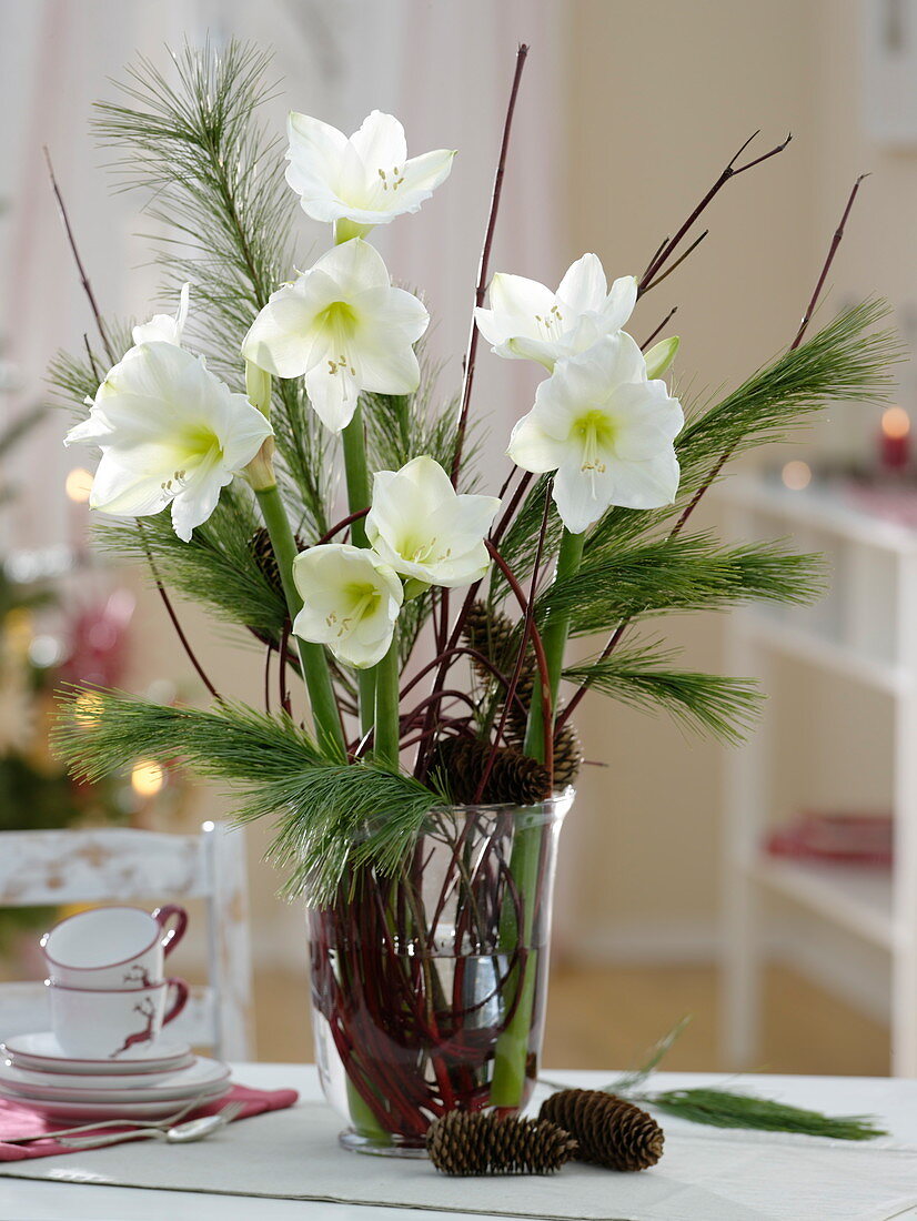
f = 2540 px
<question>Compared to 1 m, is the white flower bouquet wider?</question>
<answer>No.</answer>
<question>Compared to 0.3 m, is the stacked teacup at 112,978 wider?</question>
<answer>No.</answer>
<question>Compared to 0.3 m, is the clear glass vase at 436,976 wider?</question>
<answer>No.</answer>
